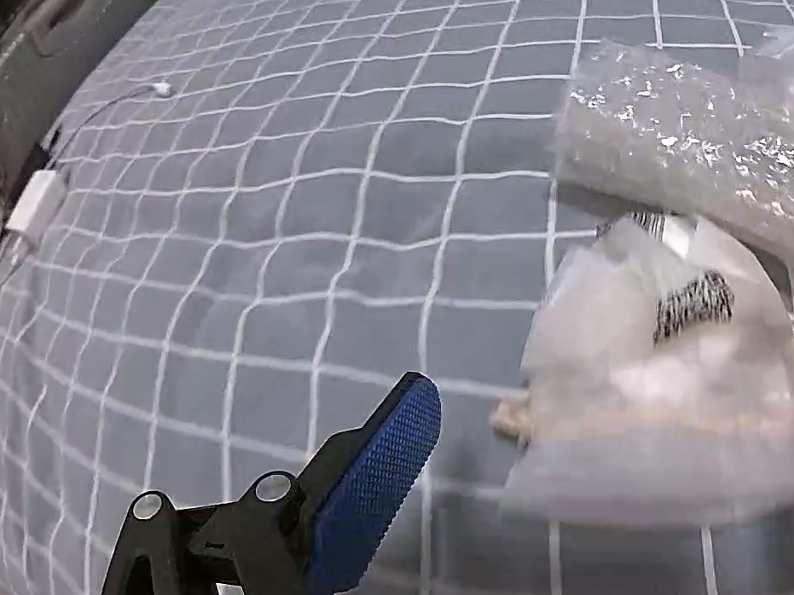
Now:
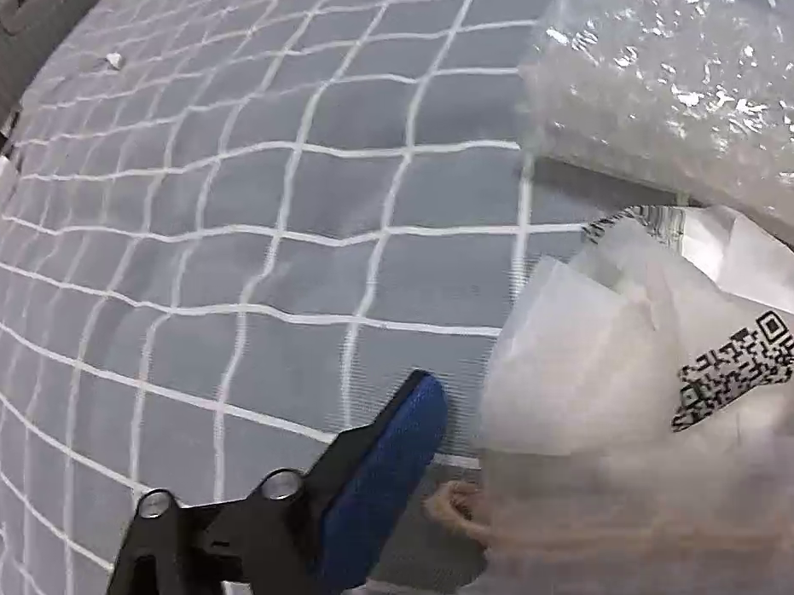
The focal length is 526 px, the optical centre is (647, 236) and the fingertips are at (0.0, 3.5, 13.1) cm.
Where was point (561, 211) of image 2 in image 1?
[580, 221]
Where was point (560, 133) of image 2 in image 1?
[578, 165]
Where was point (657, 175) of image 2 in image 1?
[648, 194]
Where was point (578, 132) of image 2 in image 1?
[591, 164]
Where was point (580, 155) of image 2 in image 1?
[593, 180]
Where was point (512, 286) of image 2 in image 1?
[546, 274]
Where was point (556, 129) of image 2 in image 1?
[575, 162]
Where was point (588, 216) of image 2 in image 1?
[599, 223]
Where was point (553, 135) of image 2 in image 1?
[573, 166]
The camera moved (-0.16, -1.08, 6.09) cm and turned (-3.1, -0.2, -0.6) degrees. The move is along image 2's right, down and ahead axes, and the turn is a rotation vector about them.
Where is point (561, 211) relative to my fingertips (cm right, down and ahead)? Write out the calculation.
Match in image 1: (580, 221)
Lens distortion: small
Corrected for the turn = (580, 221) rotated by (3.1, 0.2, 0.6) degrees = (582, 192)
Disparity in x = 582 - 561 = 21 px
Pixels from centre = 582 - 647 = -65 px
Depth = (focal length * move right - pixels from centre * move ahead) / disparity = (526 * (-0.16) - (-65) * 6.09) / 21 = (-84.16 - (-395.85)) / 21 = 311.69 / 21 = 14.8 cm
Right of the camera = (x - centre x) * depth / focal length = (561 - 647) * 14.8 / 526 = -2.4 cm
Down from the camera = (y - centre y) * depth / focal length = (211 - 236) * 14.8 / 526 = -0.7 cm
From the fingertips = (right, down, depth) - fingertips = (-2.4, -0.7, 14.8) - (0.0, 3.5, 13.1) = (-2.4, -4.2, 1.7) cm
If I closed now, would that point be between the fingertips? no
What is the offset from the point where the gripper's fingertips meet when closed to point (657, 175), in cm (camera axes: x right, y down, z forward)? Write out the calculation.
Match in image 1: (648, 194)
Lens distortion: small
Corrected for the turn = (648, 194) rotated by (3.1, 0.2, 0.6) degrees = (650, 165)
Disparity in y = 165 - 175 = -10 px
Pixels from centre = 165 - 236 = -71 px
Depth = (focal length * move down - pixels from centre * move ahead) / disparity = (526 * (-1.08) - (-71) * 6.09) / (-10) = (-568.08 - (-432.39)) / (-10) = -135.69 / (-10) = 13.6 cm
Right of the camera = (x - centre x) * depth / focal length = (657 - 647) * 13.6 / 526 = 0.3 cm
Down from the camera = (y - centre y) * depth / focal length = (175 - 236) * 13.6 / 526 = -1.6 cm
From the fingertips = (right, down, depth) - fingertips = (0.3, -1.6, 13.6) - (0.0, 3.5, 13.1) = (0.3, -5.1, 0.5) cm
If I closed now, would that point be between the fingertips? no
